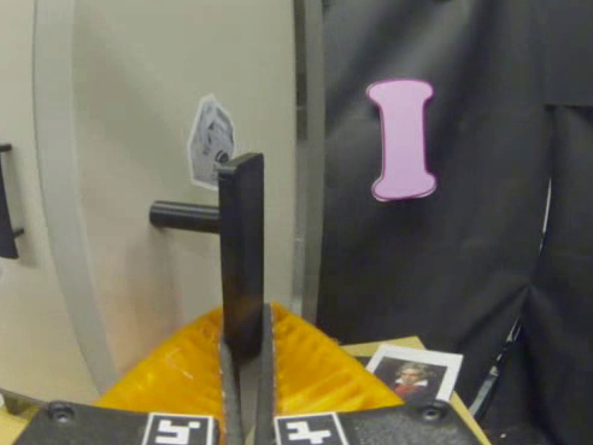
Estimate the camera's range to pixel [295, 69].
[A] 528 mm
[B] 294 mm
[B]
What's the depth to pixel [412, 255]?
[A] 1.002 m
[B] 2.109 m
[A]
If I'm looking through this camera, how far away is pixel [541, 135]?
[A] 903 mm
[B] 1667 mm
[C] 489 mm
[A]
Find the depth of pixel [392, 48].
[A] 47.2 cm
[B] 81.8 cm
[B]
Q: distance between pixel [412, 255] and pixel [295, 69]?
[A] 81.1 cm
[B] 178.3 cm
[A]
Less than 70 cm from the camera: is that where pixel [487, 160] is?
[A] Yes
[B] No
[B]
